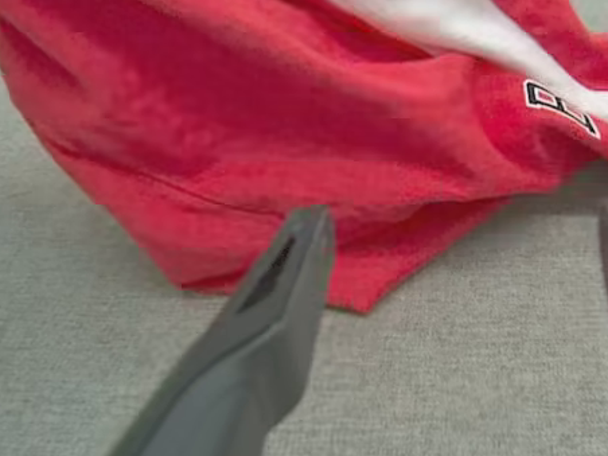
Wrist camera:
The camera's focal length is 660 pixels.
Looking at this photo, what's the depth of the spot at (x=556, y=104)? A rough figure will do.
The spot at (x=556, y=104) sits about 202 millimetres away.
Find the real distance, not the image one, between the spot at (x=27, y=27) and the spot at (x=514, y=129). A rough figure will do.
About 144 millimetres, straight-line.
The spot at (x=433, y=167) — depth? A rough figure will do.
202 millimetres from the camera.
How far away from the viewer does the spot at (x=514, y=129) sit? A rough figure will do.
Looks like 205 millimetres.
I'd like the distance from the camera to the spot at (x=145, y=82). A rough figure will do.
It's about 201 millimetres away.
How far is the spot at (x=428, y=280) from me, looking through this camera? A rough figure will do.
Looks like 221 millimetres.
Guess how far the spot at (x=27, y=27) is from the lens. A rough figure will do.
The depth is 194 millimetres.
